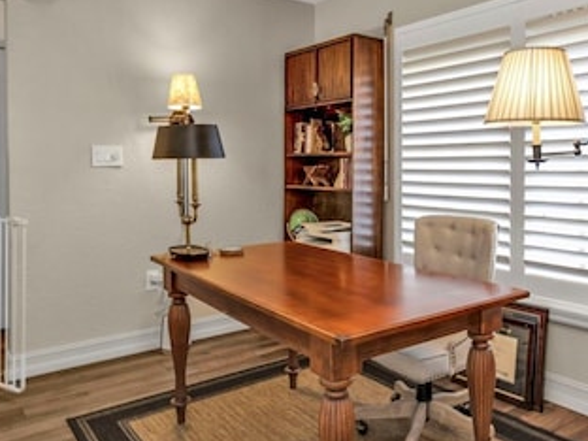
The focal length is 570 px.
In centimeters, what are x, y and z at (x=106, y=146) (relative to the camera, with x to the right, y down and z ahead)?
(-121, -49, 393)

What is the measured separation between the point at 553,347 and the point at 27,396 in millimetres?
2914

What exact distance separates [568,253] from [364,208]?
147 cm

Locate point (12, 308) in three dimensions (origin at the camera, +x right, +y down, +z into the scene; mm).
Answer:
(-1668, 526, 3669)

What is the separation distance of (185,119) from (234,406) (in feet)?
5.72

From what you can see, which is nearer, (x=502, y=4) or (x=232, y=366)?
(x=502, y=4)

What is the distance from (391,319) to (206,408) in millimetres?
1680

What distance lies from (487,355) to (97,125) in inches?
115

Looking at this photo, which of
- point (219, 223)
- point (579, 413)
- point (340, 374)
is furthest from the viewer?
point (219, 223)

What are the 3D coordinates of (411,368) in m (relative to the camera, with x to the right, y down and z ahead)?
(0.50, 0.62, 2.34)

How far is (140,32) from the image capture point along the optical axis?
13.1 feet

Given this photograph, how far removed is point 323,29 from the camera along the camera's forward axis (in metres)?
4.66

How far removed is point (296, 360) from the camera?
3.42m

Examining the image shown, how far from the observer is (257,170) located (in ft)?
14.9

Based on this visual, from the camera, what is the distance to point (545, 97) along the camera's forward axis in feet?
6.66

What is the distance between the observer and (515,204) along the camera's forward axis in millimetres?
3045

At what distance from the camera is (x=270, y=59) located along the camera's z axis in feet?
14.9

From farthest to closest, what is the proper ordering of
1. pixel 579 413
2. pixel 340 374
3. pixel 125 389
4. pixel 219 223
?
pixel 219 223
pixel 125 389
pixel 579 413
pixel 340 374

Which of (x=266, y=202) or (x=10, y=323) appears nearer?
(x=10, y=323)

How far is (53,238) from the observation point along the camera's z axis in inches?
150

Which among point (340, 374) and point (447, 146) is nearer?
point (340, 374)

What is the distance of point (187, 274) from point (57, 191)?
63.8 inches

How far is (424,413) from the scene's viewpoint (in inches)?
101
